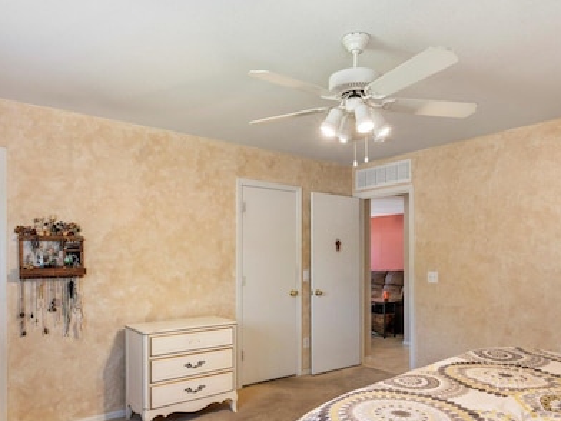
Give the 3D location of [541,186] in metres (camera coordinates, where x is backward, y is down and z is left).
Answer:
(-3.27, -0.18, -2.14)

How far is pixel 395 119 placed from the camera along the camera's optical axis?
10.7ft

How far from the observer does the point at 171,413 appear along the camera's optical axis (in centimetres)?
293

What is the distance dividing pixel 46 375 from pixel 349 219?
331cm

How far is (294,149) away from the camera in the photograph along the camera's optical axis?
13.6ft

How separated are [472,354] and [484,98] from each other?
1.72 metres

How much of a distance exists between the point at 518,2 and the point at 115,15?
1759 mm

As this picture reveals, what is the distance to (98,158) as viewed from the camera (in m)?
3.25

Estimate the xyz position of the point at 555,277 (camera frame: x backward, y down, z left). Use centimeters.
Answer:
(-311, 54, -220)

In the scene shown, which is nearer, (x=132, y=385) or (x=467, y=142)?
(x=132, y=385)

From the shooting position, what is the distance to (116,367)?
3.17 meters

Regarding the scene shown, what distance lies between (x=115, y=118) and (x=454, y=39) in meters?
2.50

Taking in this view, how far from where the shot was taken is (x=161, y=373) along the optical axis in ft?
9.52

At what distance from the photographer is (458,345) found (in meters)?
3.66

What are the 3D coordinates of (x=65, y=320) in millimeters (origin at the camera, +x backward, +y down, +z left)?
(-2999, 832, 1611)

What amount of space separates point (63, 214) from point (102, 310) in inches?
31.0

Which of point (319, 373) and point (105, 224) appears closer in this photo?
point (105, 224)

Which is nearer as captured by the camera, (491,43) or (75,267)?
(491,43)

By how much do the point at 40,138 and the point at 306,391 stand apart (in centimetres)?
307

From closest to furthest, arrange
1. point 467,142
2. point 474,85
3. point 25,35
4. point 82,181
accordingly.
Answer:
point 25,35 → point 474,85 → point 82,181 → point 467,142

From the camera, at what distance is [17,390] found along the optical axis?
2764 mm

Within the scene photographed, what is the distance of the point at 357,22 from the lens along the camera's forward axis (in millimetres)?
1923

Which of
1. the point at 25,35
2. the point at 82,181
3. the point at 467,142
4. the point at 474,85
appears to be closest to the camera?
the point at 25,35
